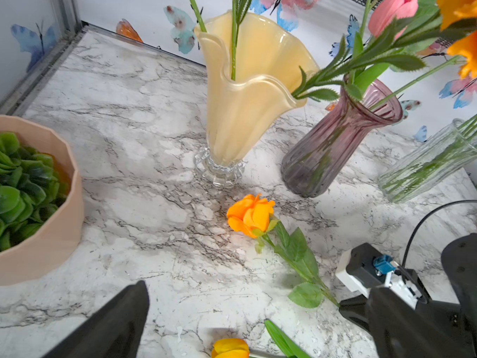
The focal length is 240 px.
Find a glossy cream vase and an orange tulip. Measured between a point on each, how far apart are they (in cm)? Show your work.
Glossy cream vase: pixel (247, 101), depth ≈ 24.7 cm
Orange tulip: pixel (250, 212), depth ≈ 32.2 cm
Difference in the image plane ≈ 12.2 cm
Depth difference = 32.2 − 24.7 = 7.5 cm
Distance = √(difference in the image plane² + depth difference²) = √(12.2² + 7.5²) = 14.3 cm
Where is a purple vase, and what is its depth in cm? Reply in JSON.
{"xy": [313, 162], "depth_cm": 40.1}
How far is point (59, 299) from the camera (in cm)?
26.6
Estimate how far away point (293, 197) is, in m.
0.455
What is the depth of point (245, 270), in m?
0.354
